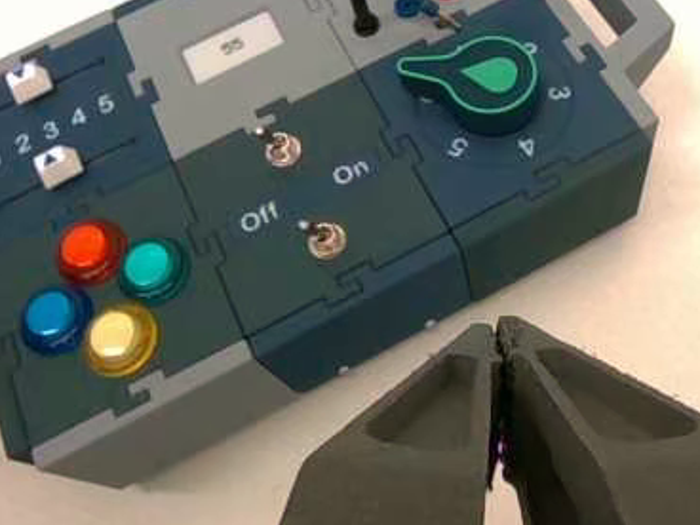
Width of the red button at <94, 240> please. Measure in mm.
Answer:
27 millimeters
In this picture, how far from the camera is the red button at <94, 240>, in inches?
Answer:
14.3 inches
